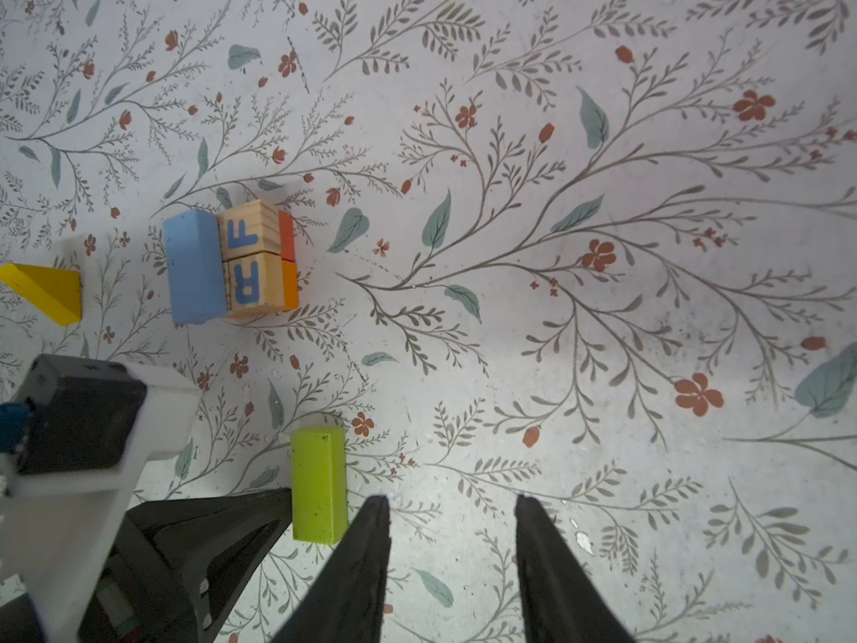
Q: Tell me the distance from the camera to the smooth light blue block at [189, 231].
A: 211 millimetres.
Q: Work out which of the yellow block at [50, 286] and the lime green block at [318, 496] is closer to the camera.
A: The lime green block.
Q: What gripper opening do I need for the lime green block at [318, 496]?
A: 33 millimetres.
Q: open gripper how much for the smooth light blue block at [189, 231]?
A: 32 millimetres.
